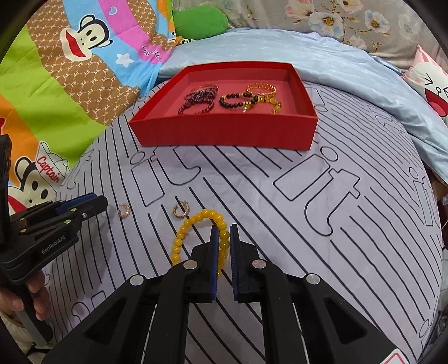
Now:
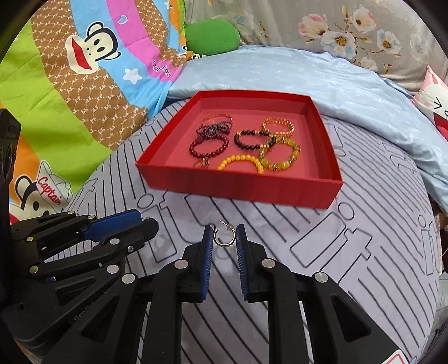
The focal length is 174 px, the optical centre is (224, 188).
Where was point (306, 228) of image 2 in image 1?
[288, 166]
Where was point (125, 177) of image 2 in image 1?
[119, 143]
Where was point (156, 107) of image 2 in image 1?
[148, 86]
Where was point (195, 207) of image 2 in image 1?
[182, 155]
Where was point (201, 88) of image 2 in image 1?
[189, 64]
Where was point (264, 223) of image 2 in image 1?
[247, 162]
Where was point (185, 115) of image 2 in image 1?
[174, 86]
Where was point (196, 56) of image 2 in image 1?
[186, 41]
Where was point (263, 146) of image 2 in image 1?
[245, 103]
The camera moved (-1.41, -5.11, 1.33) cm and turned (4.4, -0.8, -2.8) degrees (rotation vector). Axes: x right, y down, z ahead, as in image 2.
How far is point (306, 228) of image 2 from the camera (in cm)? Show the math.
In image 1: (288, 166)
Lens distortion: too large to triangulate
Depth ≈ 17.3 cm
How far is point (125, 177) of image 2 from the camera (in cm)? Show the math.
In image 1: (119, 143)
Lens distortion: too large to triangulate
Depth ≈ 25.8 cm
